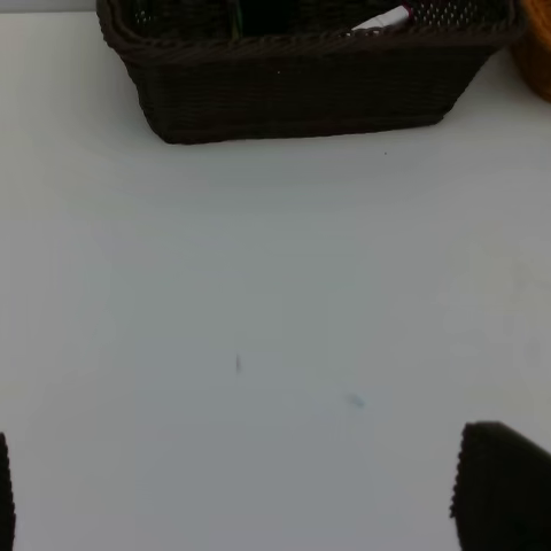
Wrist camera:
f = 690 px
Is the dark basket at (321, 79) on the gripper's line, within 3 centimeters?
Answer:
Nope.
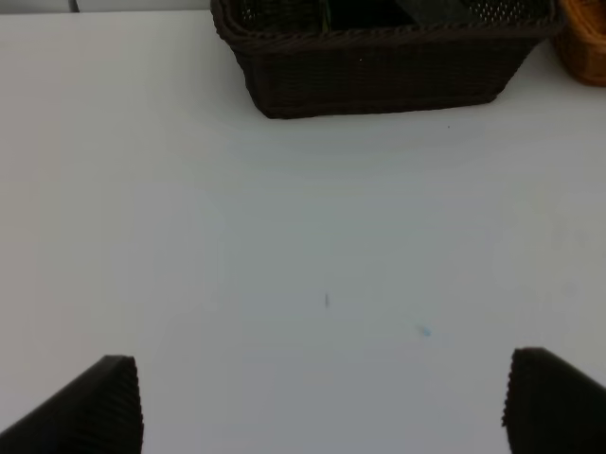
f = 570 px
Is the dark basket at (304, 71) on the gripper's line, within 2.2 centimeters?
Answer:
Yep.
